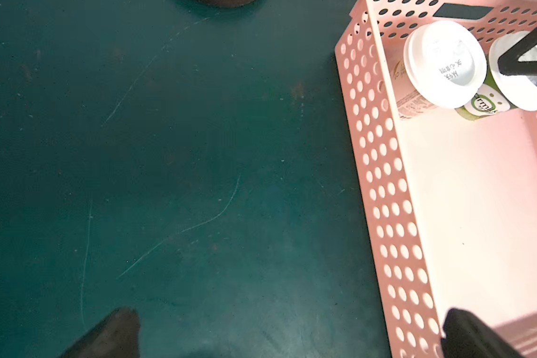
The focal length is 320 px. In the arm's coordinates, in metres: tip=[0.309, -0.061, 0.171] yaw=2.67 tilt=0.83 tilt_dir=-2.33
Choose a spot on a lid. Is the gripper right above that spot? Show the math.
Lid: at (444, 54)
Going straight down, the gripper lands at: (230, 286)
Offset right in the image ≈ 0.161 m
Offset up in the image ≈ 0.172 m
Image right, in the arm's axes = (cos(yaw), sin(yaw)) = (cos(2.67), sin(2.67)) = (-0.891, 0.454)
Image up, in the arm's axes = (-sin(yaw), cos(yaw)) = (-0.454, -0.891)
Move = offset right × image right + offset up × image up = 0.161 × (-0.891, 0.454) + 0.172 × (-0.454, -0.891) = (-0.222, -0.080) m
Goal = tip + move = (0.309, -0.061) + (-0.222, -0.080) = (0.087, -0.141) m
Distance to move = √((-0.222)² + (-0.080)²) = 0.236 m
Lined up (within 0.02 m)? 0.236 ≥ 0.02, so no
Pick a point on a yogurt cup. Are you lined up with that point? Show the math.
Yogurt cup: at (506, 91)
Going straight down, the gripper lands at: (230, 286)
Offset right in the image ≈ 0.228 m
Offset up in the image ≈ 0.151 m
Image right, in the arm's axes = (cos(yaw), sin(yaw)) = (cos(2.67), sin(2.67)) = (-0.891, 0.454)
Image up, in the arm's axes = (-sin(yaw), cos(yaw)) = (-0.454, -0.891)
Move = offset right × image right + offset up × image up = 0.228 × (-0.891, 0.454) + 0.151 × (-0.454, -0.891) = (-0.272, -0.031) m
Goal = tip + move = (0.309, -0.061) + (-0.272, -0.031) = (0.037, -0.092) m
Distance to move = √((-0.272)² + (-0.031)²) = 0.274 m
Lined up (within 0.02 m)? 0.274 ≥ 0.02, so no
